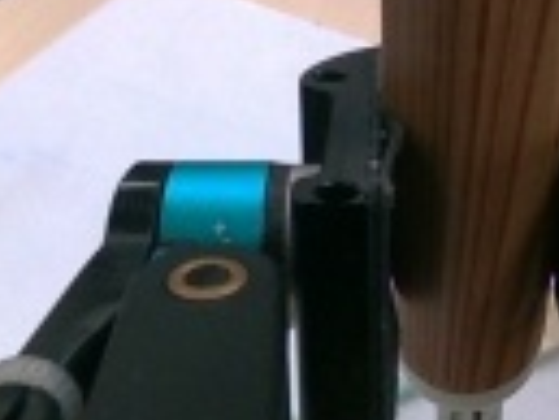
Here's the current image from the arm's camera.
[INFO] the point at <6, 274> minus the point at <366, 396> depth: 14.2 inches.
[INFO] the point at <175, 132> z distance from camera: 20.6 inches.
[INFO] which nearer the point at <543, 404> or the point at <218, 184>: The point at <218, 184>.
